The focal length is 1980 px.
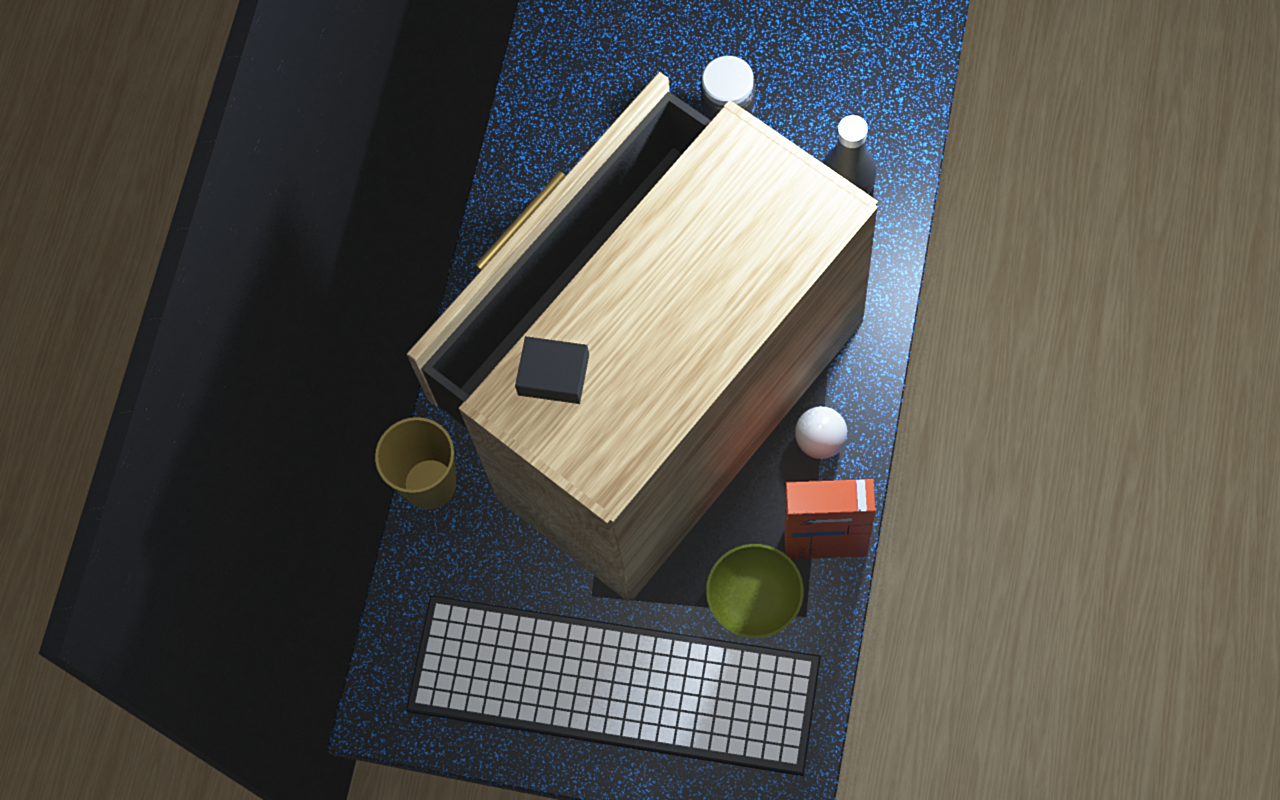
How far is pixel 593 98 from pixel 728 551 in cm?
60.1

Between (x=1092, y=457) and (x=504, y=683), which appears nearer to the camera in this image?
(x=504, y=683)

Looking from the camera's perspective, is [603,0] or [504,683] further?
[603,0]

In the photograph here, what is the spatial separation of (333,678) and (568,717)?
31.97 inches

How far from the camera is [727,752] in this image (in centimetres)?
210.8

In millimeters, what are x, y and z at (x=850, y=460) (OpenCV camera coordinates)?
(236, 68, 2227)

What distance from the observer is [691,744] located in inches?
83.21

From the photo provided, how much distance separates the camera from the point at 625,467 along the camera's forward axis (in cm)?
191.8

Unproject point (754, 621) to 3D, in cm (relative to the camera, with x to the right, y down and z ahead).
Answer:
(12.5, 24.2, 216.4)

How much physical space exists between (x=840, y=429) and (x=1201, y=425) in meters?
1.206

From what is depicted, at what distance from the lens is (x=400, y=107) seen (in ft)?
8.822

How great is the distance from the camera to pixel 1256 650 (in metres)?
3.054

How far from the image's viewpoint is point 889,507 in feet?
10.387

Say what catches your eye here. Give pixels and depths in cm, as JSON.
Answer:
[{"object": "ball", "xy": [821, 432], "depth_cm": 217.9}, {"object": "box", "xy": [829, 518], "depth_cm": 204.5}]

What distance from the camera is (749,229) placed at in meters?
1.997

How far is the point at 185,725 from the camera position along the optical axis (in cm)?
223.3

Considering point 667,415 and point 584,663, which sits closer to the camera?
point 667,415

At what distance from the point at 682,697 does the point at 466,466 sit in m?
0.365
